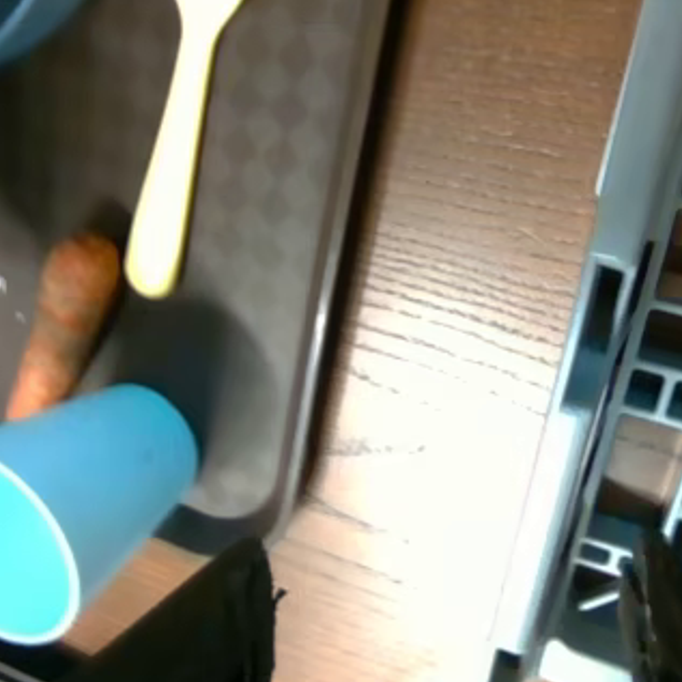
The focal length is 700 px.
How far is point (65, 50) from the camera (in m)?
0.26
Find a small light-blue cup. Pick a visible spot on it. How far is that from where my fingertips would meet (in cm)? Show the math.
Where the fingertips would meet: at (435, 593), depth ≈ 9.5 cm
Small light-blue cup: at (35, 500), depth ≈ 22.2 cm
Forward = object depth - fingertip depth = 22.2 - 9.5 = 12.7 cm
Right of the fingertips ≈ -12.8 cm
Down from the fingertips ≈ 1.7 cm
Straight-line distance = √(forward² + right² + down²) = √(12.7² + (-12.8)² + 1.7²) = 18.1 cm
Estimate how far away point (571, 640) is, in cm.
24.3
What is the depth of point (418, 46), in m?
0.23
